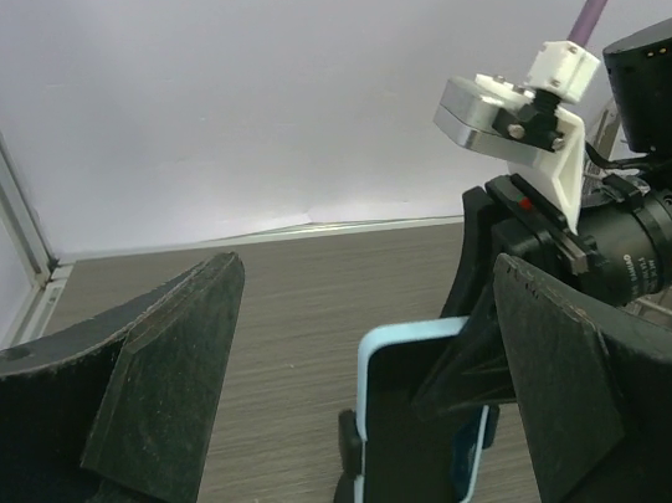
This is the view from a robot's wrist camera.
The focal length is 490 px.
Operator: So how far away from us is the phone at (417, 460) in this picture (millimeters)? Digits only.
Robot: 280
Operator: How much do the fingers need to go left or right to get in line with the phone at (417, 460) (millimeters)?
Robot: right: 26
